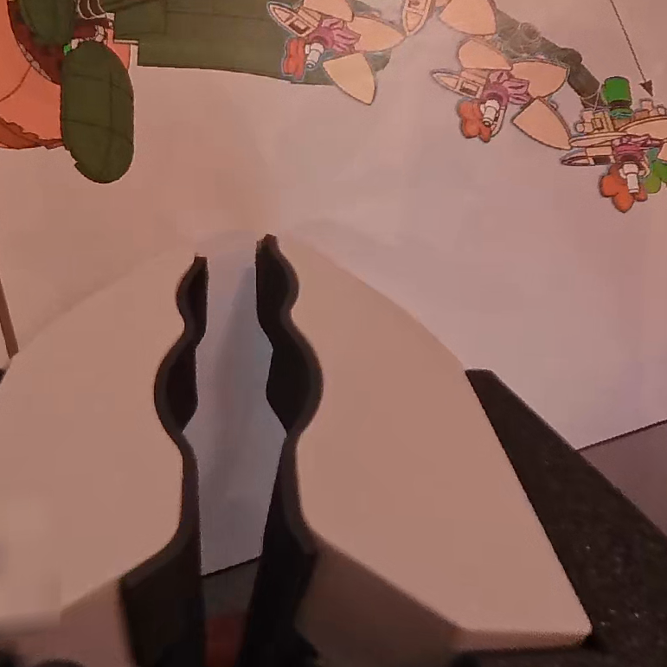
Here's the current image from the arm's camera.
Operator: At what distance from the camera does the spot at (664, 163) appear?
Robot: 0.164 m
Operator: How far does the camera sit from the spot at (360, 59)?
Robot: 0.156 m
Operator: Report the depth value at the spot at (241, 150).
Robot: 0.149 m
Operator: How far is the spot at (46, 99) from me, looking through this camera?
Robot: 0.143 m
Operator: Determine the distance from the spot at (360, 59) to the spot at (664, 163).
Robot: 0.071 m
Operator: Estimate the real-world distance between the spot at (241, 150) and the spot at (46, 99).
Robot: 0.044 m
